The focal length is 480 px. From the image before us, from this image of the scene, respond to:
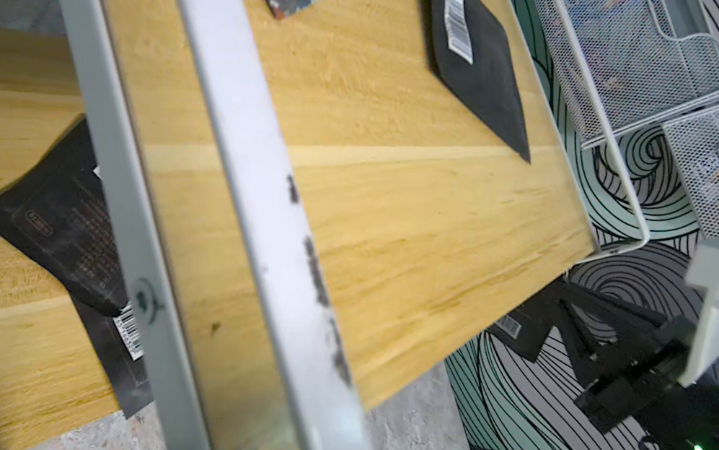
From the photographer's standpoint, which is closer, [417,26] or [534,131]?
[417,26]

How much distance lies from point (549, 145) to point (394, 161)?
179mm

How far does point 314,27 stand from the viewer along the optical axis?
0.138 m

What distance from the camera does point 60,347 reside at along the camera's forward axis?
21.0 cm

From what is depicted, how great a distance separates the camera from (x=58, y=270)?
8.40 inches

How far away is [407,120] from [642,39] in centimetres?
61.0

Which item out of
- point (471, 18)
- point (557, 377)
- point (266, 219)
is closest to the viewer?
point (266, 219)

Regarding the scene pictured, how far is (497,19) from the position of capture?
295mm

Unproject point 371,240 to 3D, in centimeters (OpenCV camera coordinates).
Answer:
(0.2, 0.4, 13.1)

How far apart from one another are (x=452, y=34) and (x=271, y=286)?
182mm

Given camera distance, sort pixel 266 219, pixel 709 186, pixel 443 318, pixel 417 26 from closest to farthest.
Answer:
pixel 266 219
pixel 443 318
pixel 417 26
pixel 709 186

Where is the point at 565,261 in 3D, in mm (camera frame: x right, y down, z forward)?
(97, 17, 263)

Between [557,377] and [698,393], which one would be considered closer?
[698,393]

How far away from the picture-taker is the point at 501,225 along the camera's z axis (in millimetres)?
210

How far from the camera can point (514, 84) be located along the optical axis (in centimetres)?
26.8

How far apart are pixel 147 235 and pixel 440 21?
0.168m

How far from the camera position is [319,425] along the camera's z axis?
63 millimetres

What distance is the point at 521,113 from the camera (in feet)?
0.868

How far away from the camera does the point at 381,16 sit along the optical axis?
0.176m

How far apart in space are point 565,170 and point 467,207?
150 mm

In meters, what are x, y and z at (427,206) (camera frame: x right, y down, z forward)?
(0.020, -0.005, 0.162)

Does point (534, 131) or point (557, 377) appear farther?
point (557, 377)

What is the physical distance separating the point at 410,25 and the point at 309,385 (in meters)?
0.162
